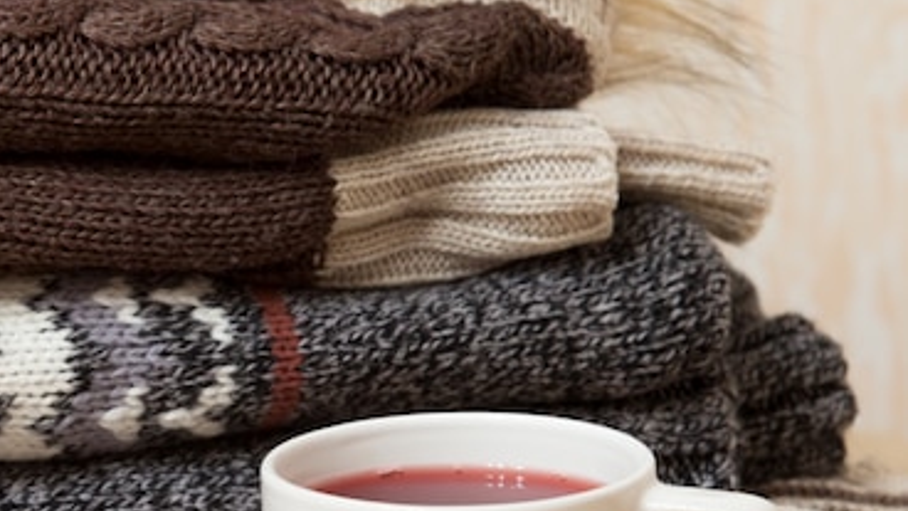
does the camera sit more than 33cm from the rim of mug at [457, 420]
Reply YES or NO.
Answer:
YES
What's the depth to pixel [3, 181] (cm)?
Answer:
78.7cm
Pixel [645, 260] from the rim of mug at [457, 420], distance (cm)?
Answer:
10.1cm
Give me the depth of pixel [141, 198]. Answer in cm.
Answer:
79.2cm
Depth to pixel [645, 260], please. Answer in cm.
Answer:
82.8cm
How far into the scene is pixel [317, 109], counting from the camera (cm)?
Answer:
79.2cm
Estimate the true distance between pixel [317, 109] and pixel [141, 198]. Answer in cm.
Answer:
4.9cm
